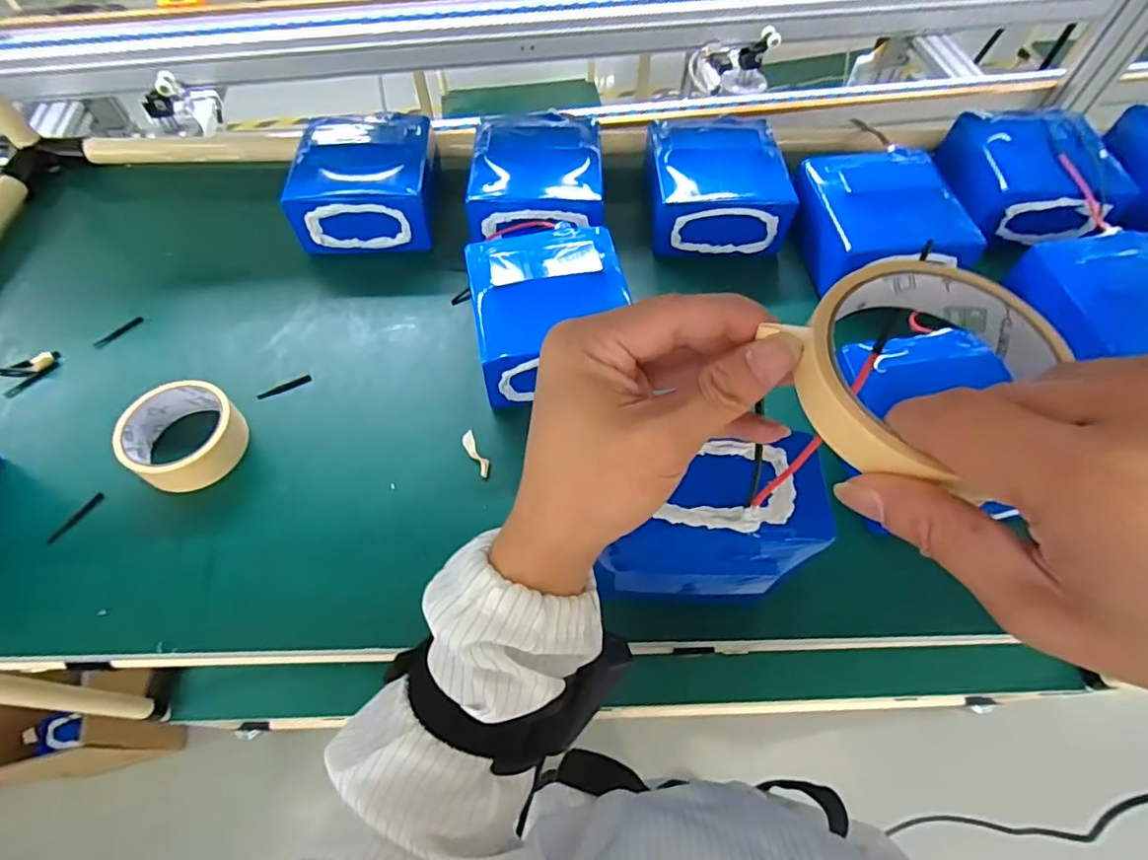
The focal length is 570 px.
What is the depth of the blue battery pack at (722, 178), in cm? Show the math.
Opposite edges: (648, 196), (797, 197)
Actual size ≈ 16.7 cm
Size in pixels = sqrt((797 - 648)^2 + (197 - 196)^2) = 149 px
Distance = focal length * actual size / size in pixels = 570 * 16.7 / 149 = 63.9 cm
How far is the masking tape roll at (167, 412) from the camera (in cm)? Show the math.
Opposite edges: (111, 438), (250, 438)
Actual size ≈ 12.4 cm
Size in pixels = 250 - 111 = 139 px
Distance = focal length * actual size / size in pixels = 570 * 12.4 / 139 = 50.8 cm
